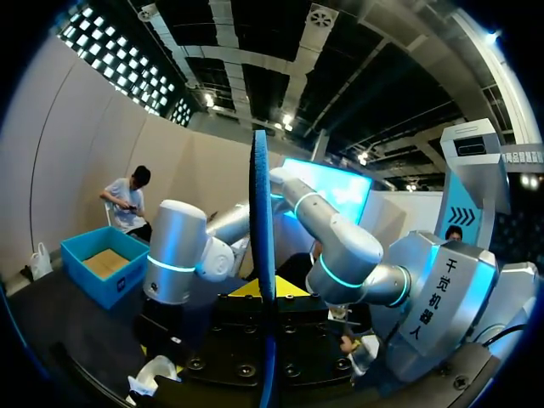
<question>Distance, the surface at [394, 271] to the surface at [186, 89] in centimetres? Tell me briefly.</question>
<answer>Estimated: 761 centimeters.</answer>
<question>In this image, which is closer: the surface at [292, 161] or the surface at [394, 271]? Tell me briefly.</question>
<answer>The closer one is the surface at [394, 271].</answer>
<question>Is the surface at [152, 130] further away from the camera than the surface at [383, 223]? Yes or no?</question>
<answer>no</answer>
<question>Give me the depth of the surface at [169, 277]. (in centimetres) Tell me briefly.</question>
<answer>The depth is 26 centimeters.</answer>
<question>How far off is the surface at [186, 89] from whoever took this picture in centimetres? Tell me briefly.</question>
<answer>Close to 521 centimeters.</answer>
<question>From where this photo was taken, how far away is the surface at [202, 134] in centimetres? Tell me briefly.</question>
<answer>244 centimeters from the camera.</answer>
